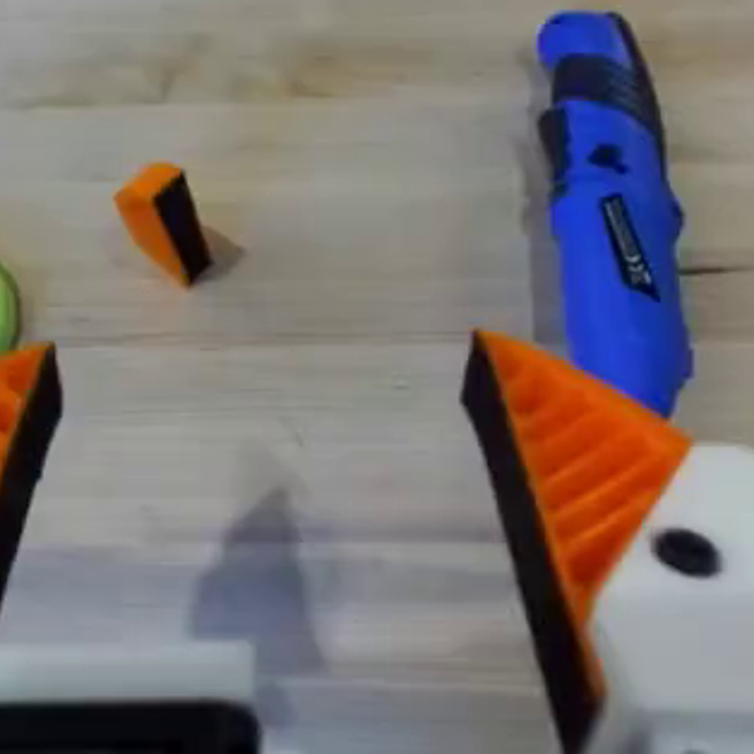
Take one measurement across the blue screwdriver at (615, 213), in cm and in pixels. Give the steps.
Real span ≈ 5.5 cm
Endpoints: (550, 222), (679, 206)
Span in the image = √((679 - 550)² + (222 - 206)²) = 130 px
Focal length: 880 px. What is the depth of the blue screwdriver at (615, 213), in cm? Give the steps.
Distance from the camera = focal length × real span / span in the image = 880 × 5.5 / 130 = 37.2 cm
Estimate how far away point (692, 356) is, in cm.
35.7
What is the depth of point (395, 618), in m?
0.363
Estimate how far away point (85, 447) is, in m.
0.403
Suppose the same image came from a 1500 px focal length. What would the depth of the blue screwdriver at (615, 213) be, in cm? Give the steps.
Distance from the camera = focal length × real span / span in the image = 1500 × 5.5 / 130 = 63.5 cm
